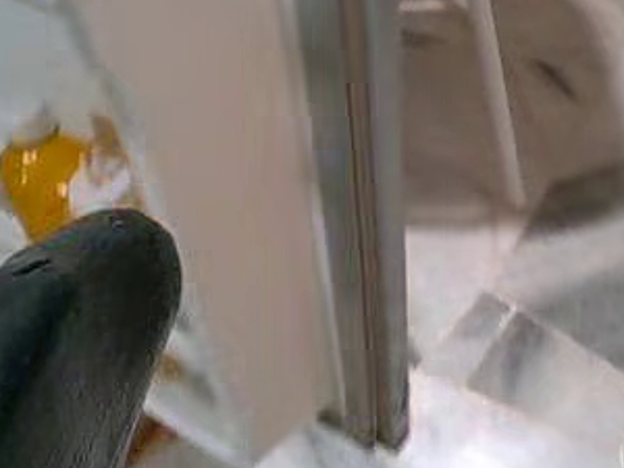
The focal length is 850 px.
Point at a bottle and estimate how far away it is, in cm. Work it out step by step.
Pixel: (42, 159)
Opposite edges: (6, 194), (86, 144)
Apparent size = sqrt((86 - 6)**2 + (194 - 144)**2) = 94 px
Real size ~ 5.8 cm
Depth = focal length * real size / apparent size = 850 * 5.8 / 94 = 52.4 cm
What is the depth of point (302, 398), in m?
0.57
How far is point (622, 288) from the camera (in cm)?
100.9
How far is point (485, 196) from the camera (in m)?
1.11
